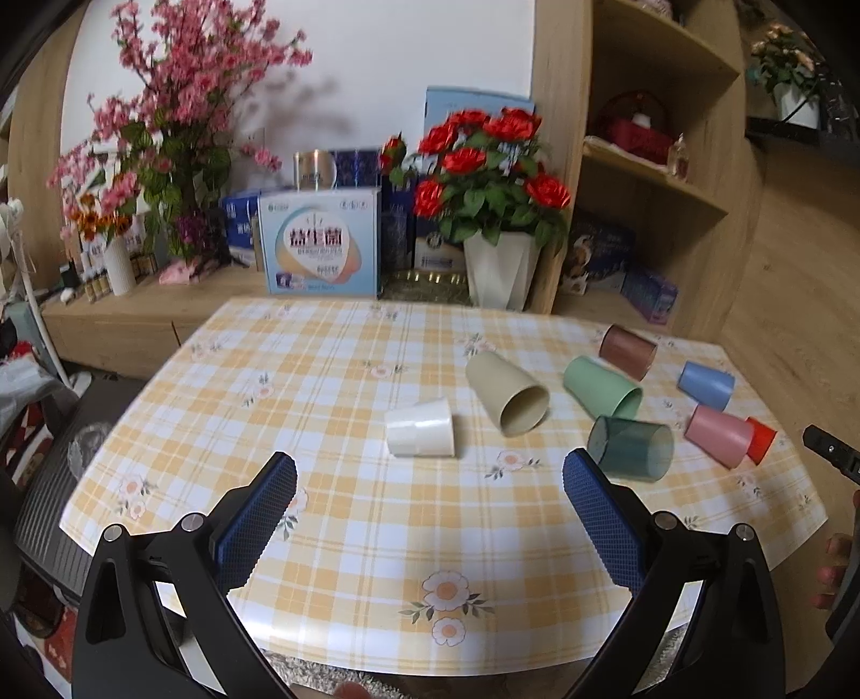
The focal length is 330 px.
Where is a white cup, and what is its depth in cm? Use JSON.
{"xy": [416, 430], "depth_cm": 32.0}
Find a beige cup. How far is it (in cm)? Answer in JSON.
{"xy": [491, 377], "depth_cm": 38.8}
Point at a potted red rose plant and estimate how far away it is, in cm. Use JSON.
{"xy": [491, 197], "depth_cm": 44.9}
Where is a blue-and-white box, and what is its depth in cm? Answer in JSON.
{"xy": [321, 239], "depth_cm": 65.8}
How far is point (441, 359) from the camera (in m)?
0.503
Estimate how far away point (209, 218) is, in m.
0.782
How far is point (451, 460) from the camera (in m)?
0.348
